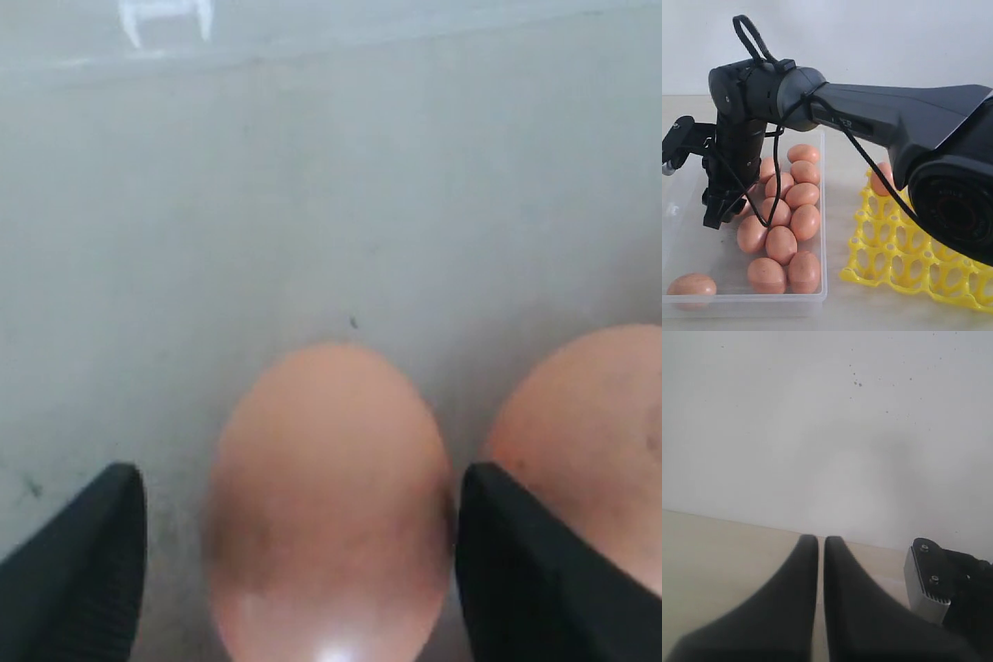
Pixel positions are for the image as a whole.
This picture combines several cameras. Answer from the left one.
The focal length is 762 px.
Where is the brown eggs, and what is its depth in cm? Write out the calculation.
Pixel: (331, 517)
Edge pixels: (203, 524), (450, 534)
Size in pixels = √((450 - 203)² + (534 - 524)²) = 247 px
True size ≈ 3.9 cm
Distance = focal length × true size / size in pixels = 762 × 3.9 / 247 = 12.0 cm
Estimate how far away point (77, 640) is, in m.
0.08
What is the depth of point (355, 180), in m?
0.16
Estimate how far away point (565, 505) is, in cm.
12.0
